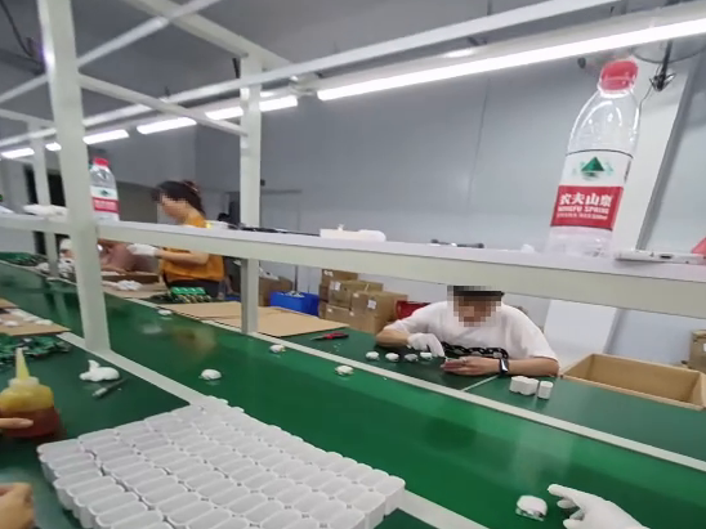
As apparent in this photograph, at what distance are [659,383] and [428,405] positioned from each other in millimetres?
1081

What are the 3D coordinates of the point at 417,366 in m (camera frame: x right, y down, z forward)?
(0.195, 0.417, 1.222)

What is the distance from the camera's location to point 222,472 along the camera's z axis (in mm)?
531

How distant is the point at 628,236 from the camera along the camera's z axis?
3.048m

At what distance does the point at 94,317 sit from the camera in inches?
51.75

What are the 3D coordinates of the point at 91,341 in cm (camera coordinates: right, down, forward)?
(-76.7, 32.2, 136.3)

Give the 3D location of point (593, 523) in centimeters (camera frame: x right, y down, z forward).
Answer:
(26.3, 37.8, 34.6)

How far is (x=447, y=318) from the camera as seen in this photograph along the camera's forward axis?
1.391 meters

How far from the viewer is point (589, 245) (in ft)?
1.312

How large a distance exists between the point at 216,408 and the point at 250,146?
1.075 m

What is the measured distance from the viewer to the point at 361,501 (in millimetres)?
441

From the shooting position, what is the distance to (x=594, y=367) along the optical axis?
4.902ft

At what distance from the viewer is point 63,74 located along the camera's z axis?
46.36 inches

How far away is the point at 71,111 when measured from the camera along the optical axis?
1.188 metres
